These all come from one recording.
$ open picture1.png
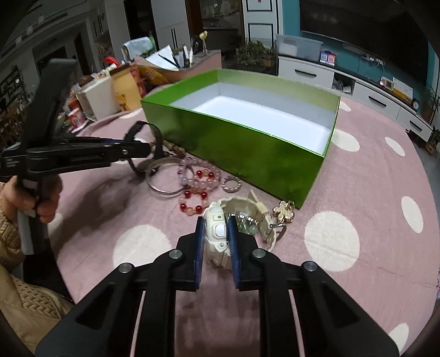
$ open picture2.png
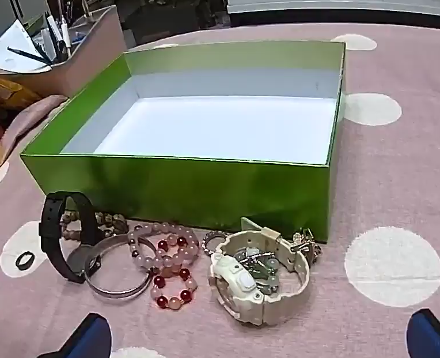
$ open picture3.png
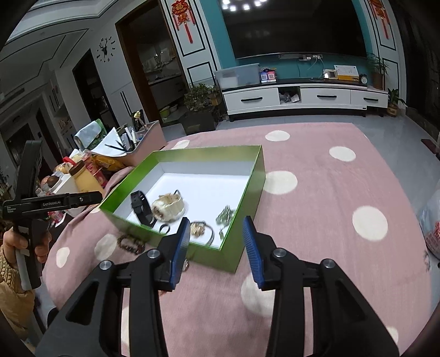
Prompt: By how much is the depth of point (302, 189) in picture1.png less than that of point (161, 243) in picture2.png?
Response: 5.1 inches

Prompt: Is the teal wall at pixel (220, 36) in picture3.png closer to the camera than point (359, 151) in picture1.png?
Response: no

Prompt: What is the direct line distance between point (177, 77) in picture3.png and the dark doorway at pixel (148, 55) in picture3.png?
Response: 40.9 inches

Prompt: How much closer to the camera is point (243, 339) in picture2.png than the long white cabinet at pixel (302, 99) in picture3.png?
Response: 50.0 inches

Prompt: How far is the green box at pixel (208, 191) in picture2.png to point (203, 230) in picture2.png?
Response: 1.9 inches

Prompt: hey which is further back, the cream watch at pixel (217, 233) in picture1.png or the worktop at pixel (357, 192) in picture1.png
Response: the worktop

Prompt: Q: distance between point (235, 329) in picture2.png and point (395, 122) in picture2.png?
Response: 10.5 inches

